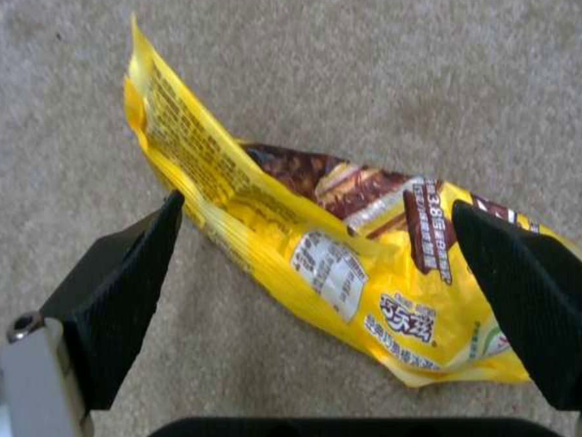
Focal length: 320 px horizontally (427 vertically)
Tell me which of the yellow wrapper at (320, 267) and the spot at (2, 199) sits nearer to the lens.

The yellow wrapper at (320, 267)

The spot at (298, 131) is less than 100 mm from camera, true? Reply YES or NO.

NO

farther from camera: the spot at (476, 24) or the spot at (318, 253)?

The spot at (476, 24)

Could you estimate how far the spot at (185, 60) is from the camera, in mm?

178 mm

